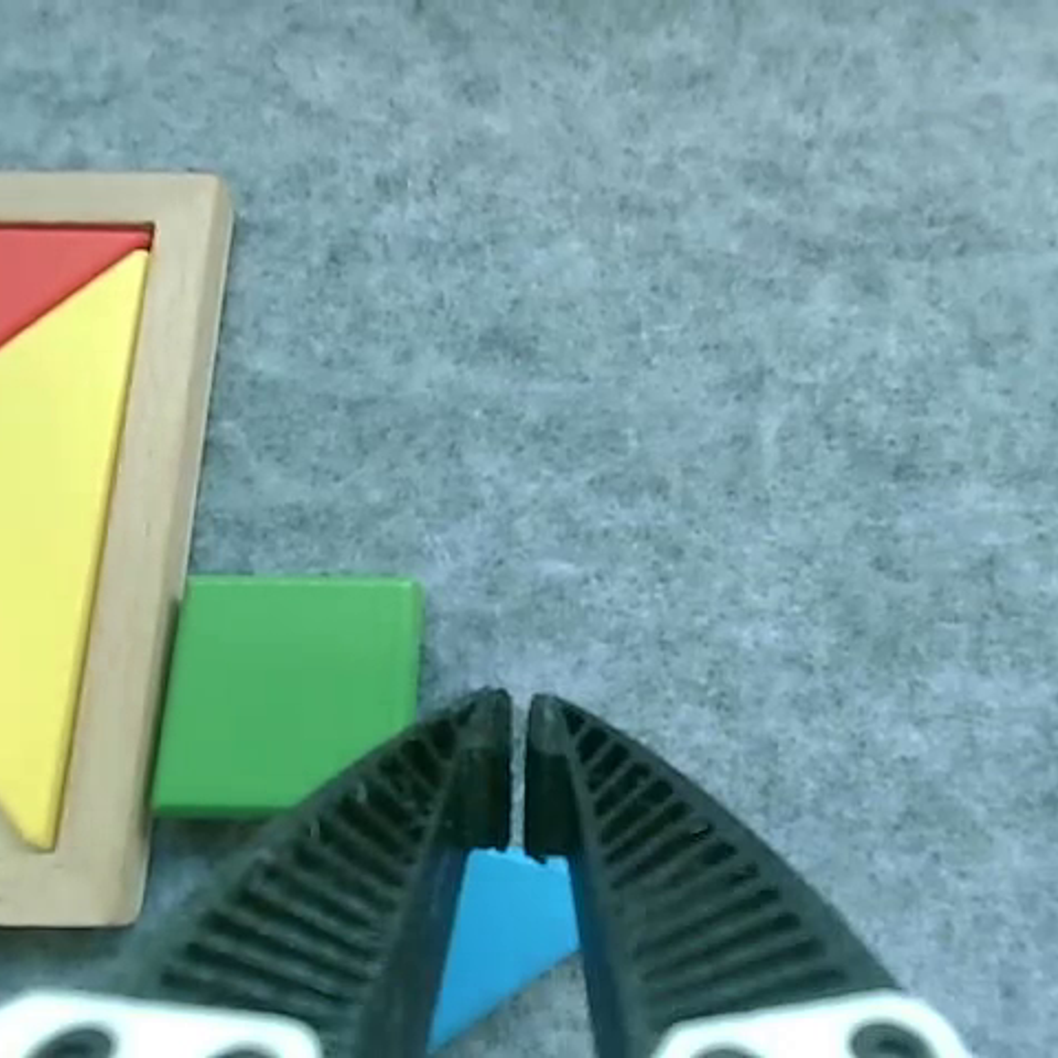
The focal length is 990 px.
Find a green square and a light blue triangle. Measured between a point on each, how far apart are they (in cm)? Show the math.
Green square: at (292, 677), depth ≈ 14.5 cm
Light blue triangle: at (516, 926), depth ≈ 13.6 cm
Gap in the image plane ≈ 4.7 cm
Depth gap = 14.5 − 13.6 = 0.9 cm
Total distance = √(gap in the image plane² + depth gap²) = √(4.7² + 0.9²) = 4.8 cm
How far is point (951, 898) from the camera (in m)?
0.144
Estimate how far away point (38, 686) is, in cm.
14.4
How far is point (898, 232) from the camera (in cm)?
17.8
